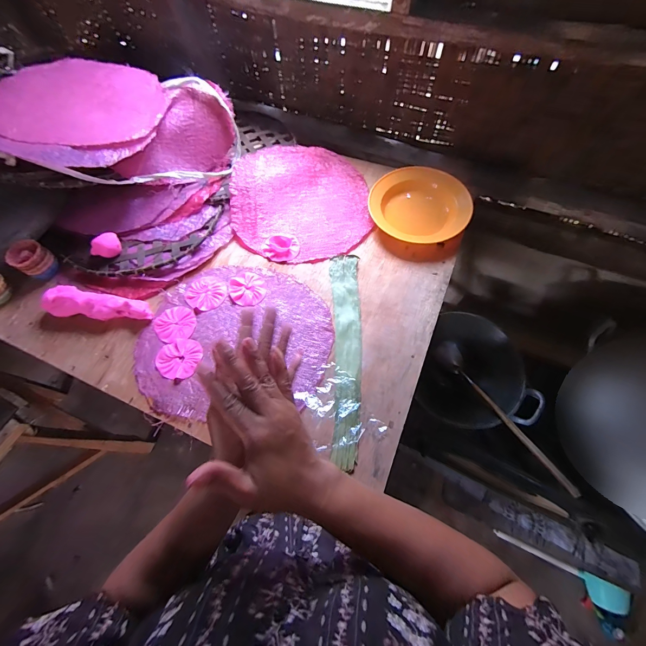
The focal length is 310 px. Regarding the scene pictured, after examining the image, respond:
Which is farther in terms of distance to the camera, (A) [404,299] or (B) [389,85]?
(B) [389,85]

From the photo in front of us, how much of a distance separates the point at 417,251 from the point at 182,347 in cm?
52.4

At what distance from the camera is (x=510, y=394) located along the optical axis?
766mm

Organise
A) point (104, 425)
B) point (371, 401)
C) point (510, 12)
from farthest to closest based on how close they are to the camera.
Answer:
1. point (104, 425)
2. point (510, 12)
3. point (371, 401)

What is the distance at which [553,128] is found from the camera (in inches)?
26.58

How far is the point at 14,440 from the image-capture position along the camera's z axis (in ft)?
2.565

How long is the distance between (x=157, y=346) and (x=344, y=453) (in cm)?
39.9

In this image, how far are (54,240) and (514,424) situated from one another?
3.713 ft

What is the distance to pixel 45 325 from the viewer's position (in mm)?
611

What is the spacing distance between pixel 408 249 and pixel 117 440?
1.207 meters

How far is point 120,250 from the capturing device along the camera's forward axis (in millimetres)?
652

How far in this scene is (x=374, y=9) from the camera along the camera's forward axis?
608mm

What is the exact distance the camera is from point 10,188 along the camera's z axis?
0.606 metres

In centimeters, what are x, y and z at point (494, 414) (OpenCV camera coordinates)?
(41.8, 22.4, 74.7)

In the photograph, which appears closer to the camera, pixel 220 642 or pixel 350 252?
pixel 220 642

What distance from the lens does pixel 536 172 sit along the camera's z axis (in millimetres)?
738

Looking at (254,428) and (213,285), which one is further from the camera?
(213,285)

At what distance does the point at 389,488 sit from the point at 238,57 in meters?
1.348

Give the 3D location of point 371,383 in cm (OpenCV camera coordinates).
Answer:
(8.6, 10.7, 54.2)

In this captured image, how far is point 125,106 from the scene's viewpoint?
678 mm

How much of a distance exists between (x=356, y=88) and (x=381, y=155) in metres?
0.180

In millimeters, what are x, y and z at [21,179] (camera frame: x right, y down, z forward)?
(-577, -275, 588)

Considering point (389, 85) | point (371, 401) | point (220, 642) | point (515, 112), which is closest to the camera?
point (220, 642)
